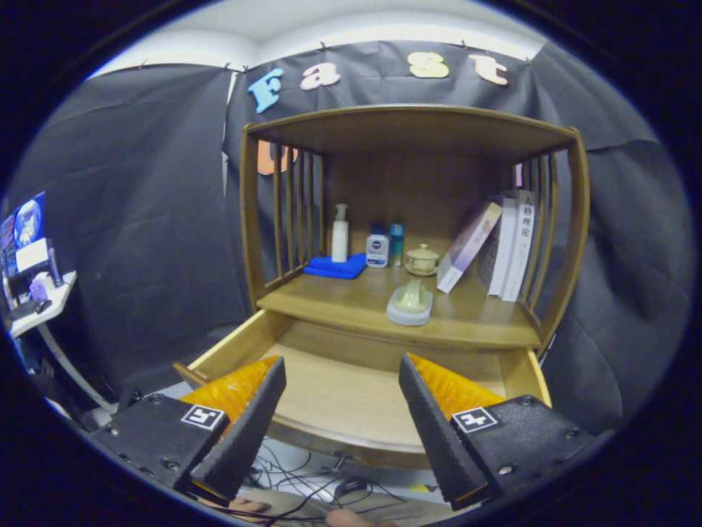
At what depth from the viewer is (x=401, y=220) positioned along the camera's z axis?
643 mm

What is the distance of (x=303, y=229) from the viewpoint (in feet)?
2.045

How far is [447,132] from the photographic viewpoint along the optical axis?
34.0cm

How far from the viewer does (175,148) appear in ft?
2.551

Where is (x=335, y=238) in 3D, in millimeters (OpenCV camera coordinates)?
(-45, -80, 667)

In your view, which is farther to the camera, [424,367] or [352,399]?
[352,399]

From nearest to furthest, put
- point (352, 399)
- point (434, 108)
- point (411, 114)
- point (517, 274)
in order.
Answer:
1. point (434, 108)
2. point (411, 114)
3. point (352, 399)
4. point (517, 274)

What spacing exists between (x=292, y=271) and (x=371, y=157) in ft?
1.378

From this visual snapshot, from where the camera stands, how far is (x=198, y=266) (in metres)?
1.034

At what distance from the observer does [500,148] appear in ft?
1.170

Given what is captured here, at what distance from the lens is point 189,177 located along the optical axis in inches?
35.34

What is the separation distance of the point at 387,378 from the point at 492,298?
0.299m

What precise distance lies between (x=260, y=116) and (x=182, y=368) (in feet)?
4.479

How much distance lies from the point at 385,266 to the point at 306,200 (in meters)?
0.302

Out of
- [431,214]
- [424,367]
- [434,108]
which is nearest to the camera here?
[424,367]

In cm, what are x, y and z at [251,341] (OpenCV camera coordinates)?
(-19.0, 16.9, 39.6)

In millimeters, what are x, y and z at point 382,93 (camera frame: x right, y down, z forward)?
(146, -910, 799)

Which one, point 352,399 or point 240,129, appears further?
point 240,129

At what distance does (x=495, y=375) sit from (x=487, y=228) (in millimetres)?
342

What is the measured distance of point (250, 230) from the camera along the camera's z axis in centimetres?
40.6

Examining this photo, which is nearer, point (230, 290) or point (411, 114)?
point (411, 114)

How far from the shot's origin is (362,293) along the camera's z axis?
0.494 m

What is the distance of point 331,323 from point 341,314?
28 mm
